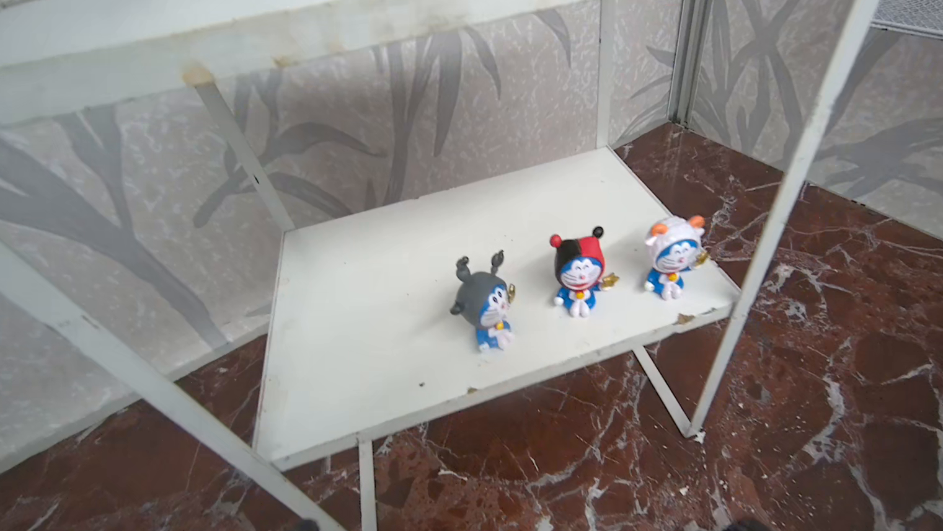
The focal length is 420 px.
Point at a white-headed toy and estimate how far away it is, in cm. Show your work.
Location: (674, 237)
Endpoints: (675, 298), (676, 216)
Size in pixels = √((676 − 675)² + (298 − 216)²) = 82 px
Physical size ≈ 4.8 cm
Distance from the camera = focal length × physical size / size in pixels = 420 × 4.8 / 82 = 24.6 cm
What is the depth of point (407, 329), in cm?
26.5
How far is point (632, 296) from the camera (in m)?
0.265
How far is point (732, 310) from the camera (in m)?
0.255
